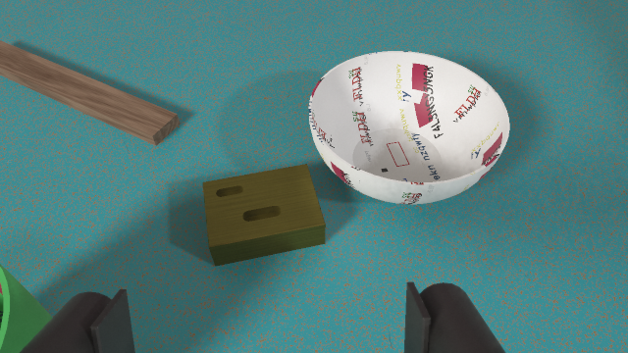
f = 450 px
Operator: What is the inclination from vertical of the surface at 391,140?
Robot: approximately 90°
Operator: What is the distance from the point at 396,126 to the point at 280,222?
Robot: approximately 0.12 metres
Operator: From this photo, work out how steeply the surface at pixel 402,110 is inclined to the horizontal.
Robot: approximately 42°
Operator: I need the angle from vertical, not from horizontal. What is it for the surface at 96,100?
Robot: approximately 90°
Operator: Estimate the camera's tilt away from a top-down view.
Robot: approximately 40°
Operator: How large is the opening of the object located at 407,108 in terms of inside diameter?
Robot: approximately 0.11 metres
